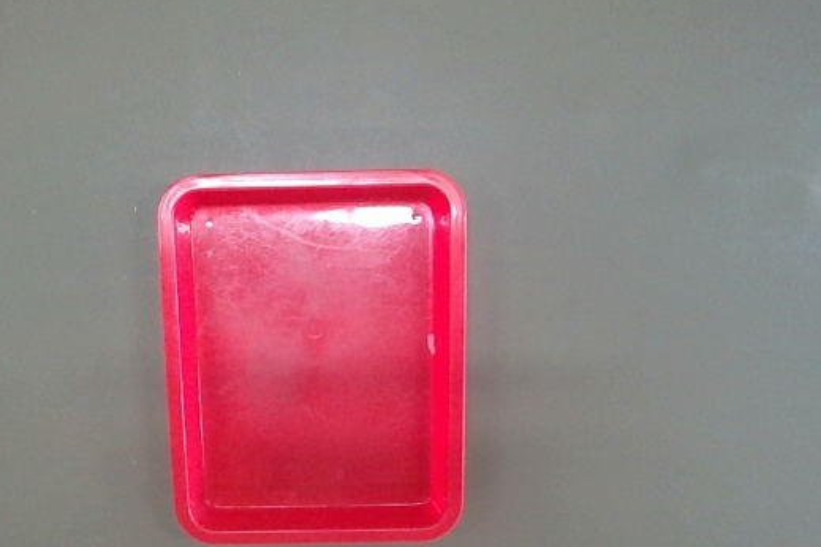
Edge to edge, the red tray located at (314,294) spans 26.7 cm.
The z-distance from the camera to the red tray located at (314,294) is 56.5 cm.
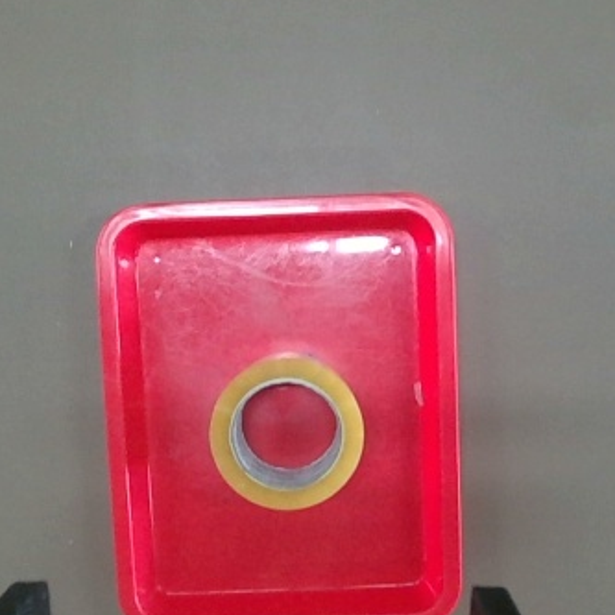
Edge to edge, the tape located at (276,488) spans 11.2 cm.
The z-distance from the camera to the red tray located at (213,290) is 56.4 cm.
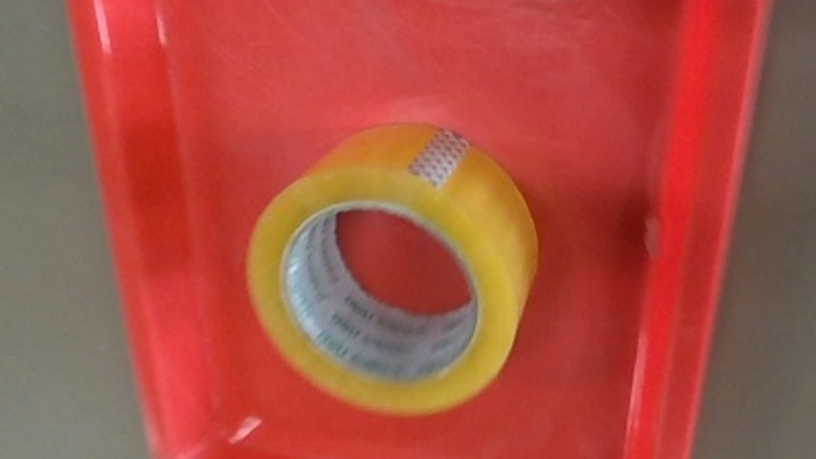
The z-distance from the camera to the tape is 34.3 cm.
